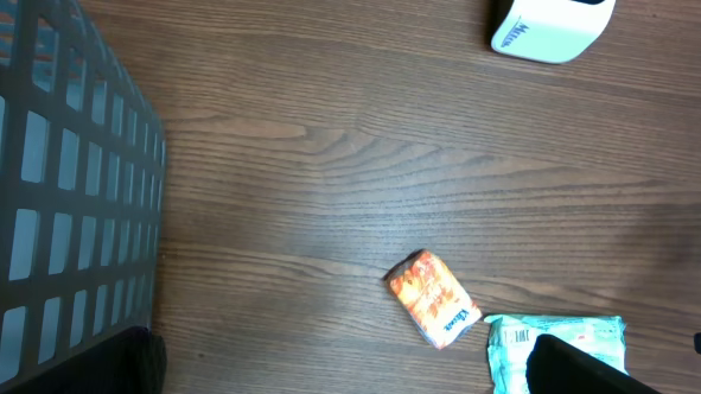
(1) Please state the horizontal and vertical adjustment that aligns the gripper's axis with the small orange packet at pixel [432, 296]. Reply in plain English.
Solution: Go 3.1 inches right and 5.5 inches down.
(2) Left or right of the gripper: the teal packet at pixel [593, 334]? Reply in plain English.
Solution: I'm going with right.
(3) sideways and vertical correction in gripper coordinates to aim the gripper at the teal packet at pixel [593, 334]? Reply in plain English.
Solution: Shift 8.9 inches right and 6.9 inches down.
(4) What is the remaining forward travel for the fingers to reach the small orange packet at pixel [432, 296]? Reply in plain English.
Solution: Looks like 7.9 inches.
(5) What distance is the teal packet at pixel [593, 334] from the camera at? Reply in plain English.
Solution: Estimated at 13.5 inches.
